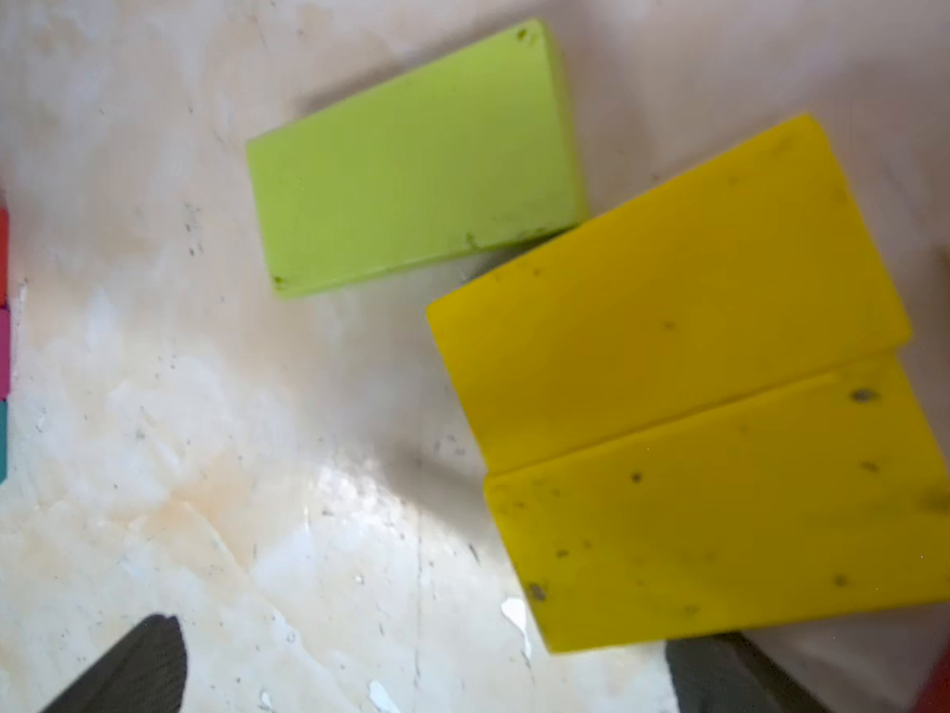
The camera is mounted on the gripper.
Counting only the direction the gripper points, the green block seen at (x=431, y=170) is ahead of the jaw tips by 31mm.
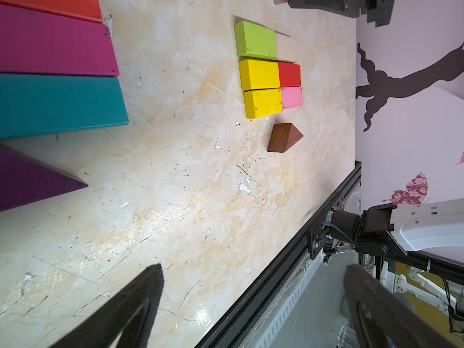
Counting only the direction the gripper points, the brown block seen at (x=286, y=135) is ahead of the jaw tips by 193mm.
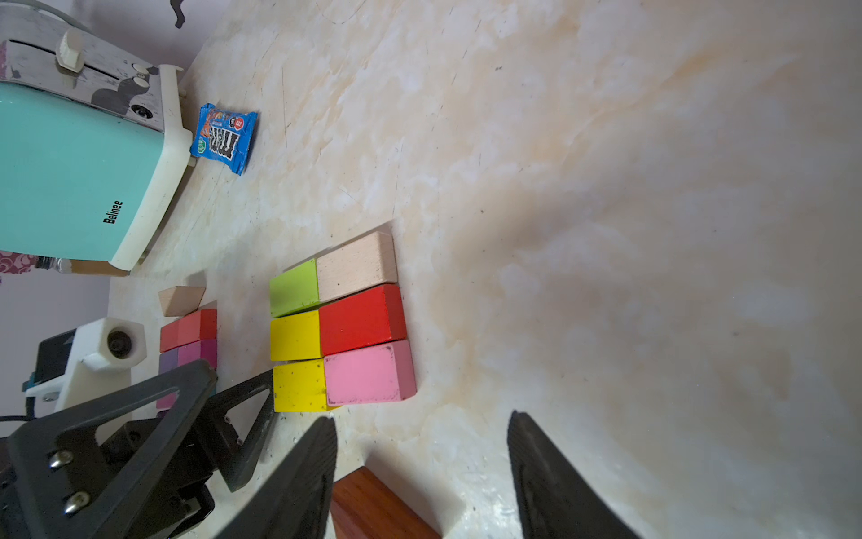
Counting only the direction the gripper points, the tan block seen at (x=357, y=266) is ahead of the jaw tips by 109mm.
